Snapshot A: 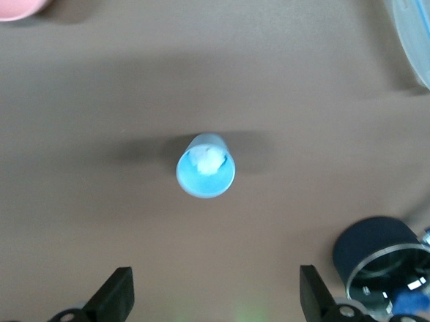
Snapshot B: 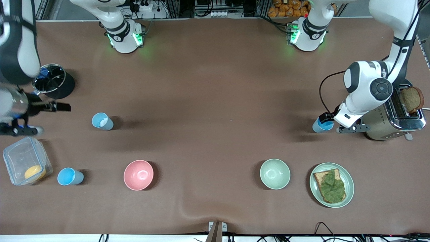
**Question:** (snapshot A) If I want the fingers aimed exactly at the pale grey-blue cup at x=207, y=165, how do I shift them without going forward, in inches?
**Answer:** Left 1.3 inches and up 1.1 inches

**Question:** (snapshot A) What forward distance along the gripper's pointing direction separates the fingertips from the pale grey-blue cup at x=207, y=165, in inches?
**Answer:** ~11.1 inches

